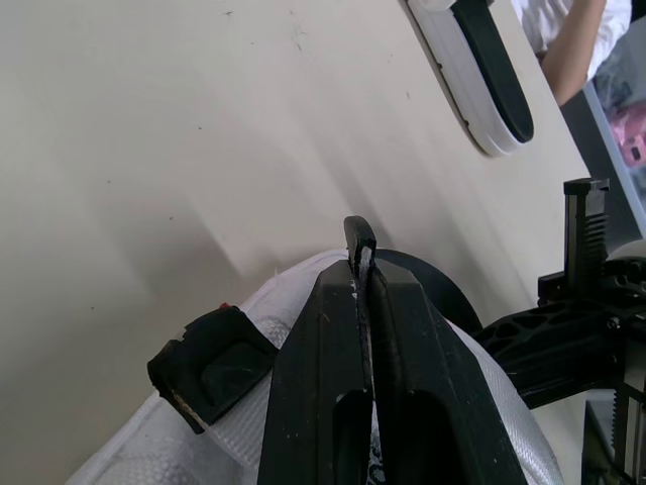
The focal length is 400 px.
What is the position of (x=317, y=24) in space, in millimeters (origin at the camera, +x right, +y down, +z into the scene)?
(-3, -107, 193)

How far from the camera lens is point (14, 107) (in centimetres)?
9.8

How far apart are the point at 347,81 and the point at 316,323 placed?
161mm

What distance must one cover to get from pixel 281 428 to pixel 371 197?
0.472 feet

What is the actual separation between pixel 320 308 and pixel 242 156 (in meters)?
0.087

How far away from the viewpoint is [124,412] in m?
0.095

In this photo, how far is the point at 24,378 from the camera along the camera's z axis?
0.085 metres

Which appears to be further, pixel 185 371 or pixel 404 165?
pixel 404 165

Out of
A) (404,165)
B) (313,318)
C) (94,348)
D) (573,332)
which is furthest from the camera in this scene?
(404,165)

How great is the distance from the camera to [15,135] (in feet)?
0.316

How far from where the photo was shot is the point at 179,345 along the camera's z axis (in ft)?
0.260

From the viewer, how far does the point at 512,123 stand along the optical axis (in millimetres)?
281

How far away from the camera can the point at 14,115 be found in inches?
3.83

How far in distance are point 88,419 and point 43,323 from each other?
2.4 centimetres

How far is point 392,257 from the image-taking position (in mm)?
172

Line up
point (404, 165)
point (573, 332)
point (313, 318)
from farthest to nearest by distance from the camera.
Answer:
point (404, 165), point (573, 332), point (313, 318)

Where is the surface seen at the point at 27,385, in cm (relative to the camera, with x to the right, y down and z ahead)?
(-6.5, 3.1, 8.5)

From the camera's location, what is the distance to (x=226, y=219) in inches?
5.15

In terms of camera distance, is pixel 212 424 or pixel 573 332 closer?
pixel 212 424

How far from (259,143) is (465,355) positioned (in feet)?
0.369

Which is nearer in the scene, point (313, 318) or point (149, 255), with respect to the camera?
point (313, 318)

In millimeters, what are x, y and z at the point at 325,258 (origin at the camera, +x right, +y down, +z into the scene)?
(1, 5, 138)

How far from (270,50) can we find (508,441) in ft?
0.534
